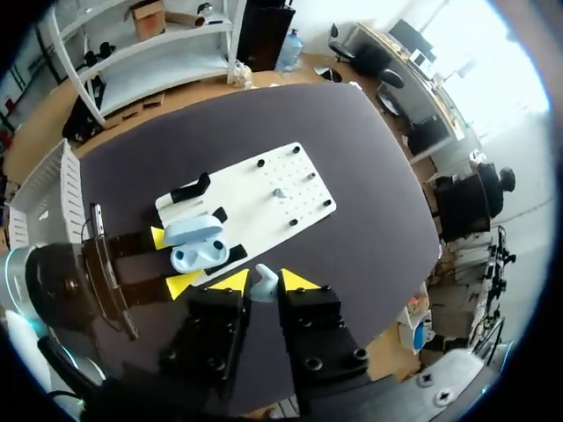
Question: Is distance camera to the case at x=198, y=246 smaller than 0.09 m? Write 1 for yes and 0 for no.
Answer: 0

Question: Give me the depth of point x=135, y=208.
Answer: Its depth is about 0.268 m.

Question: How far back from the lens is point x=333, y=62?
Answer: 1.843 m.

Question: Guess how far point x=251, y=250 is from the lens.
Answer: Roughly 0.293 m.

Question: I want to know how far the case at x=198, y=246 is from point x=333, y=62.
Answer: I get 2.735 m.

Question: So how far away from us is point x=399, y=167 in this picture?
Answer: Point x=399, y=167 sits about 0.448 m away.

